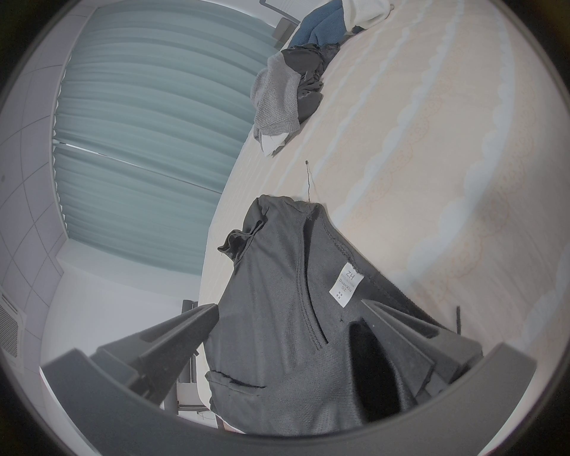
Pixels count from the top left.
Q: I want to know how far the surface at (395, 296) is from the camera.
A: 80 millimeters
Q: Relative to the camera, is the surface at (414, 147) farther off than the surface at (176, 201)?
A: No
Q: Please tell me the depth of the surface at (168, 307) as seen from the camera.
A: 1759 millimeters
Q: the depth at the surface at (346, 288)?
A: 113 millimeters
Q: Measure the straight-line distance from the surface at (176, 201) to the surface at (416, 273).
A: 1856 millimeters
Q: Compute the depth of the surface at (416, 273) in camera coordinates.
A: 74 millimeters
